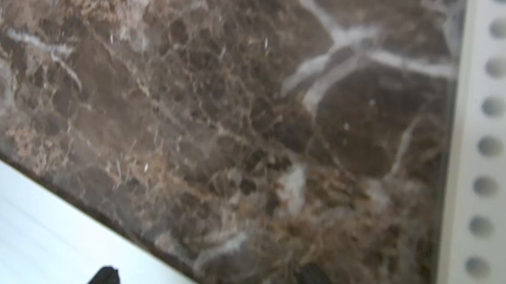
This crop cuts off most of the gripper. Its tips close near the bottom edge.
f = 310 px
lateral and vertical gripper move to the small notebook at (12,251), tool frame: Left 9.4 centimeters, down 3.5 centimeters
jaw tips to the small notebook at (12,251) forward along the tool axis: 3.8 centimeters
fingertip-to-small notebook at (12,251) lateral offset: Left 9.4 centimeters
